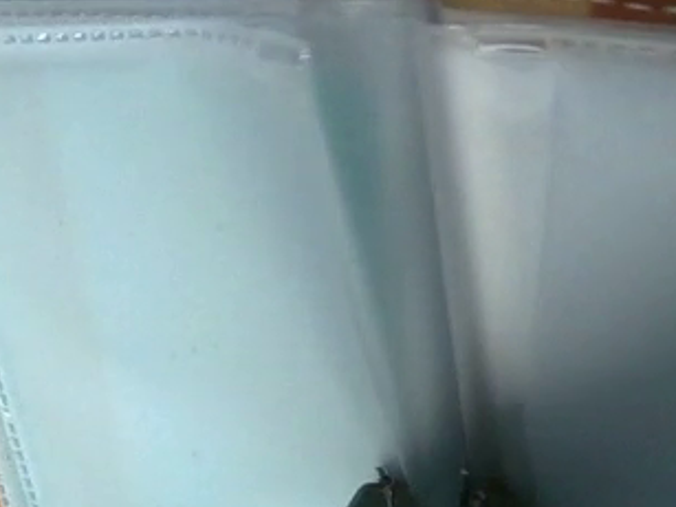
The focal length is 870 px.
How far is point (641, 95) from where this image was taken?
6.3 cm

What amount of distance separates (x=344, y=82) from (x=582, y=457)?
0.04 metres

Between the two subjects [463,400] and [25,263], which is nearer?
[463,400]

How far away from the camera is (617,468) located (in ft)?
0.25

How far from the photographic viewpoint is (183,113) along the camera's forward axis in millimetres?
86

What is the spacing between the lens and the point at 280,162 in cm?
8.3

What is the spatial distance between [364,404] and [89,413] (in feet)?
0.13

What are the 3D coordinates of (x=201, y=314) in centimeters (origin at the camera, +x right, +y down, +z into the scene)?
(-1.4, 0.6, 9.5)

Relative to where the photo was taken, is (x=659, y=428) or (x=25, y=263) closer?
(x=659, y=428)

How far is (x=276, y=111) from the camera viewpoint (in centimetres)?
8.1

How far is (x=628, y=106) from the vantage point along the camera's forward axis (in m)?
0.06

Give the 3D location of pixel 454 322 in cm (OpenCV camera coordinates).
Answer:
(1.1, 0.7, 8.2)

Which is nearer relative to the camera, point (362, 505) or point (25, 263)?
point (362, 505)

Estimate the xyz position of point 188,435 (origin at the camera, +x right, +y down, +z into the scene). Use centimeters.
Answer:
(-1.7, 2.1, 10.4)

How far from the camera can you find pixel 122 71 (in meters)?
0.09

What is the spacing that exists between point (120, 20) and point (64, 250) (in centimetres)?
2.9

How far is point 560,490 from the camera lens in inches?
3.22

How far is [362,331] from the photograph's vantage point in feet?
0.28

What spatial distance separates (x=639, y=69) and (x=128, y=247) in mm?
58

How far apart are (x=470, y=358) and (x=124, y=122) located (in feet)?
0.14

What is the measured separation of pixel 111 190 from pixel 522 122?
4.7cm
